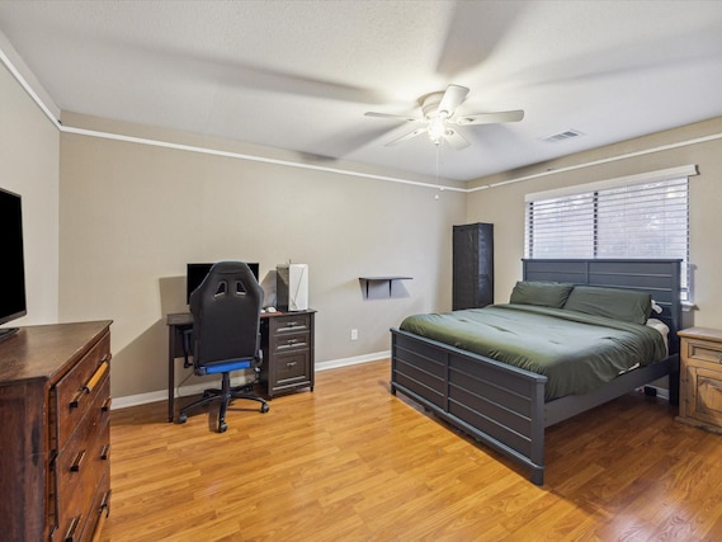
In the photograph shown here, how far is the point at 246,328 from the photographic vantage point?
2674 mm

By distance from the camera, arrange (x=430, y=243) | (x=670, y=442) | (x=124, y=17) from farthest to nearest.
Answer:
(x=430, y=243) > (x=670, y=442) > (x=124, y=17)

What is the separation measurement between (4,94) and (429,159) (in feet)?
12.0

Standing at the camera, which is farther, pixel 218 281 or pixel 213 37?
pixel 218 281

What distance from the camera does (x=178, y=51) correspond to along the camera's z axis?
1.95 metres

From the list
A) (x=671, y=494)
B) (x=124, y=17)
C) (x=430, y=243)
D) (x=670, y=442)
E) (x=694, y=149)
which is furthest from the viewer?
(x=430, y=243)

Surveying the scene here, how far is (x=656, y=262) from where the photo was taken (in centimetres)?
333

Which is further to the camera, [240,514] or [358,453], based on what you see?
[358,453]

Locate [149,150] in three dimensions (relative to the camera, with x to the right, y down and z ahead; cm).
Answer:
(-193, -109, 297)

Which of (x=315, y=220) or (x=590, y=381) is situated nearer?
(x=590, y=381)

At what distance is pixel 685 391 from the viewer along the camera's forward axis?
9.29 ft

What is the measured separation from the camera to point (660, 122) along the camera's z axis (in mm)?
3133

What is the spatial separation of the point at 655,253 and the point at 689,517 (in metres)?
2.50

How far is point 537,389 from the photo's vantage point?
6.74 ft

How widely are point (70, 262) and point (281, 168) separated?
6.87 feet

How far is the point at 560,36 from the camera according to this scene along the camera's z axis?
1880 millimetres

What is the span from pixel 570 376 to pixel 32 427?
8.50 feet

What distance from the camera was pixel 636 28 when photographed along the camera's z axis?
185 cm

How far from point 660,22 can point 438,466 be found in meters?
2.76

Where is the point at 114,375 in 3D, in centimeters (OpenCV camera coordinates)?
(-218, 92, 288)

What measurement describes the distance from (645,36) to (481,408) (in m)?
2.41

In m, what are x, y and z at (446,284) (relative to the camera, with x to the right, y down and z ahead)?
(1.24, 0.21, 5.07)

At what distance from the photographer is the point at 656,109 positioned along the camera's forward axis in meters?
2.86
